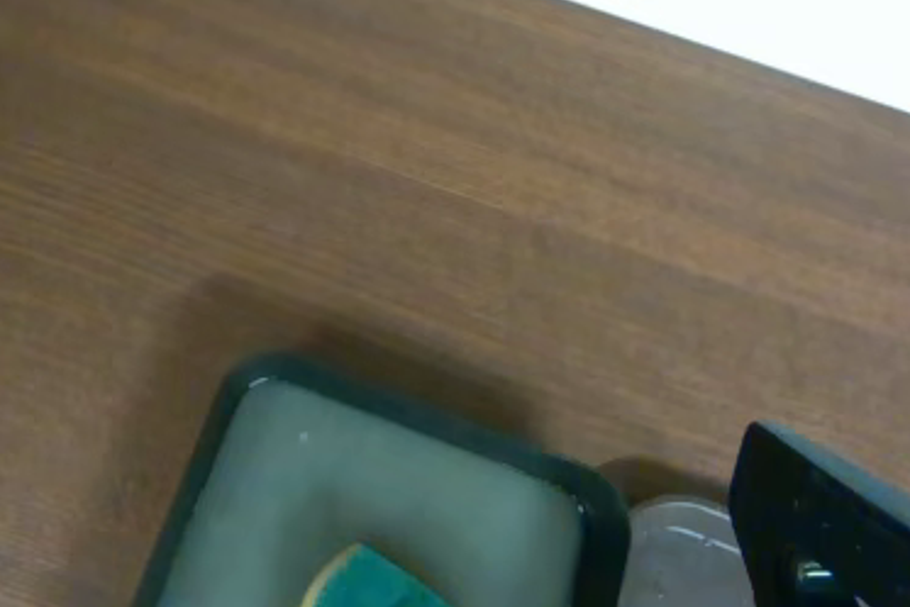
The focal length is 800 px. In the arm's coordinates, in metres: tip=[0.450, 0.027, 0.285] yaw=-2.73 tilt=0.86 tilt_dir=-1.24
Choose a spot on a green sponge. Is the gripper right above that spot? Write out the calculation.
Green sponge: pixel (364, 593)
Where the gripper would land: (280, 512)
Gap right in the image ≈ 0.037 m
Gap up in the image ≈ -0.031 m
Image right, in the arm's axes = (cos(yaw), sin(yaw)) = (cos(-2.73), sin(-2.73)) = (-0.916, -0.400)
Image up, in the arm's axes = (-sin(yaw), cos(yaw)) = (0.400, -0.916)
Move = gap right × image right + gap up × image up = 0.037 × (-0.916, -0.400) + (-0.031) × (0.400, -0.916) = (-0.046, 0.014) m
New position = tip + move = (0.450, 0.027) + (-0.046, 0.014) = (0.404, 0.041) m
Distance to move = √((-0.046)² + 0.014²) = 0.048 m
Lined up (within 0.02 m)? 0.048 ≥ 0.02, so no
